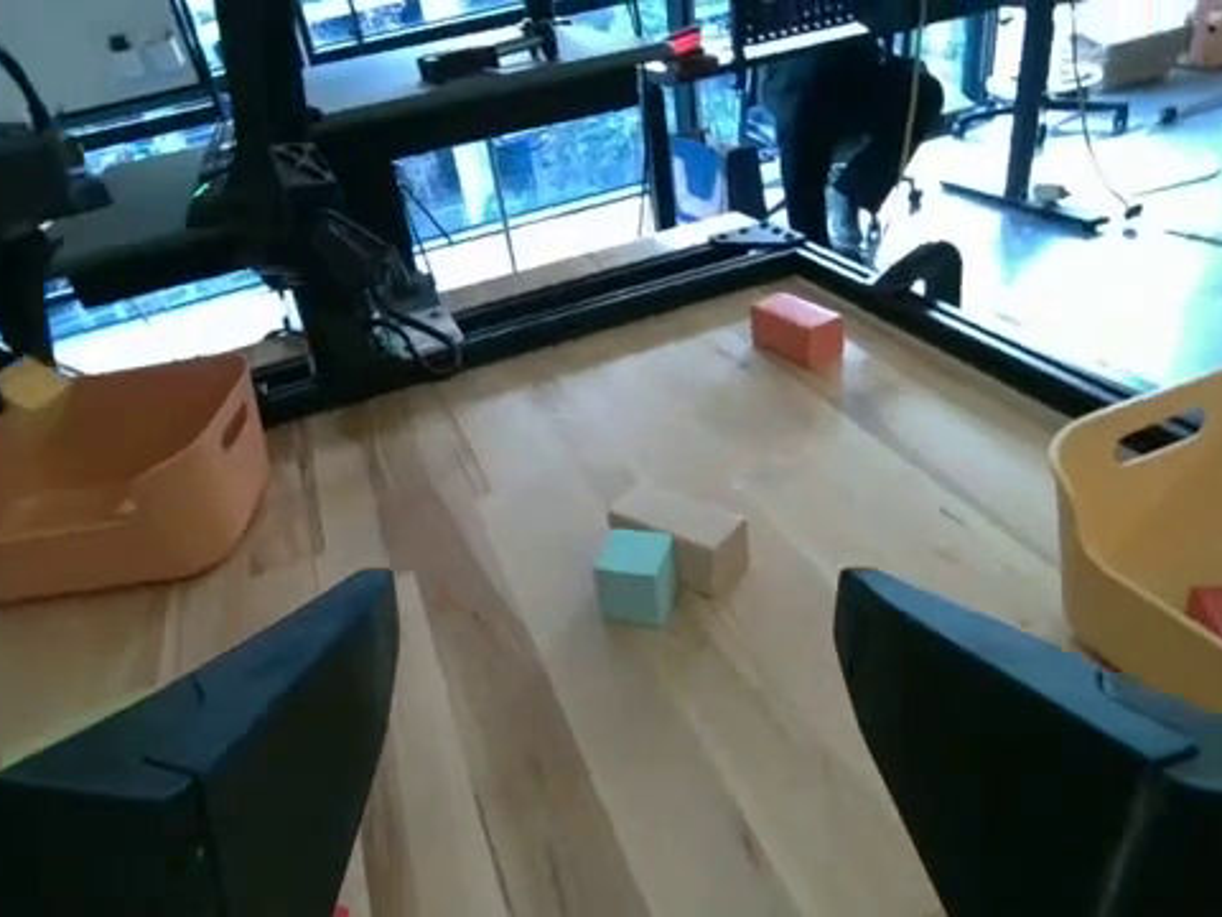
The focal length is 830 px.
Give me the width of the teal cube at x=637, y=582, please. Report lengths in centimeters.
About 3cm.

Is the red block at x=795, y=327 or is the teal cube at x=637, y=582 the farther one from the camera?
The red block.

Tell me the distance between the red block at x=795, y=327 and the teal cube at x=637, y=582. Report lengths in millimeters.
About 256mm.

